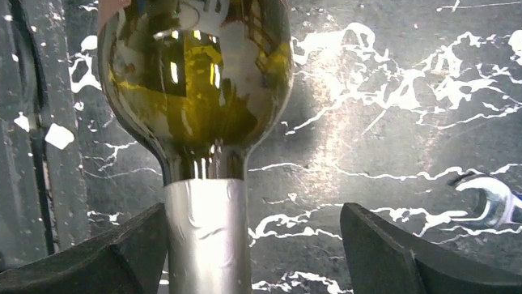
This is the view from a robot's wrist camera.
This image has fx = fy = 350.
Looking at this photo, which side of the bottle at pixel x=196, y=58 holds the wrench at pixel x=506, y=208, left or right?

Right.

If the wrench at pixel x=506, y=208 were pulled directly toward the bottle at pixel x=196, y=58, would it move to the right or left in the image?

Left.

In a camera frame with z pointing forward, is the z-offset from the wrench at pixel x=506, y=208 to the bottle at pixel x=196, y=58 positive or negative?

Negative.

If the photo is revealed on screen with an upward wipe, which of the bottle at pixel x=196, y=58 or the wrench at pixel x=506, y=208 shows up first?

The wrench.

